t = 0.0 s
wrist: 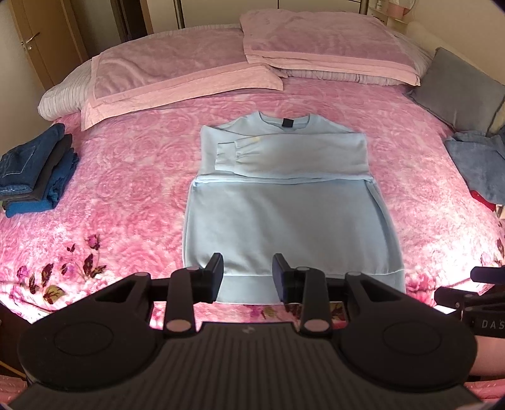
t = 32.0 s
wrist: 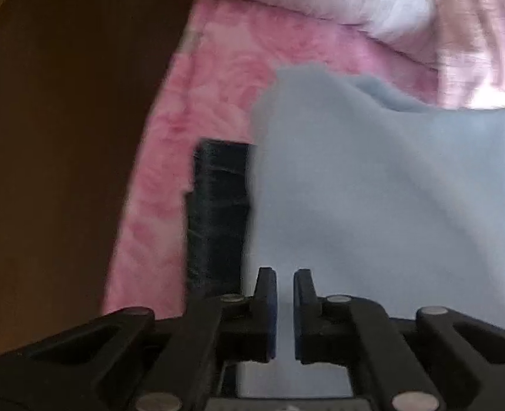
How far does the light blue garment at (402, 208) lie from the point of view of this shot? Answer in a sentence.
The camera is 226 mm from the light blue garment at (402, 208).
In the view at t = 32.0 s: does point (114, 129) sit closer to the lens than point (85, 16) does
Yep.
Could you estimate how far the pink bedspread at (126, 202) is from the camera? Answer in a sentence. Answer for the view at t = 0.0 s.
It's about 534 mm away.
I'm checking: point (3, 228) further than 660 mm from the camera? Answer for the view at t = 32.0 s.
Yep.
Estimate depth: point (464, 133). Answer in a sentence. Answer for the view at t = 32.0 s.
It's 284 mm away.
